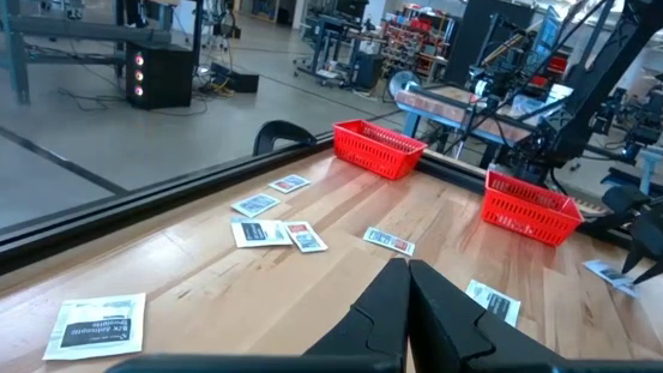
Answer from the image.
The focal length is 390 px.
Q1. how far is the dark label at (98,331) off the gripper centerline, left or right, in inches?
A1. 7.7 in left

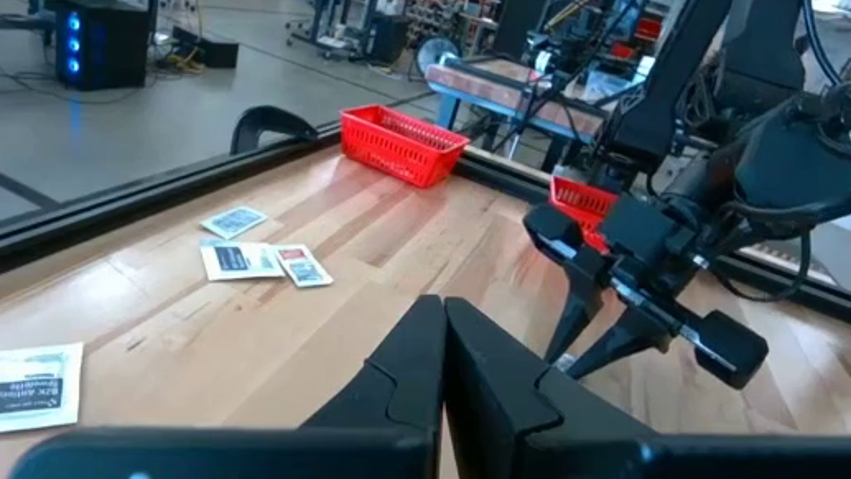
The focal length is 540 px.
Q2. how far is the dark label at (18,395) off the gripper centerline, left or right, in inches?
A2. 7.7 in left

